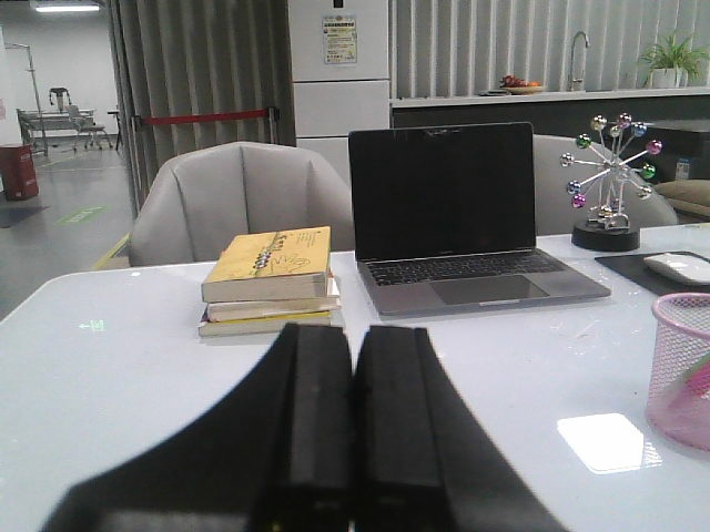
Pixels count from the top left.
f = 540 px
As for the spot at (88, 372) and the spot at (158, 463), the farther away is the spot at (88, 372).
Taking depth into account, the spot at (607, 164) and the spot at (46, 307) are 87.5 centimeters apart.
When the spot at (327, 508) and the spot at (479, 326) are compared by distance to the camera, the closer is the spot at (327, 508).
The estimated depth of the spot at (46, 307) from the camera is 74.0 centimeters.
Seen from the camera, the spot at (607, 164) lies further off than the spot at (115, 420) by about 42.4 centimeters.
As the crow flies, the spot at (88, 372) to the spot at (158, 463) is 56.8 centimeters.
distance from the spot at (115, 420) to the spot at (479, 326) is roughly 39.2 centimeters
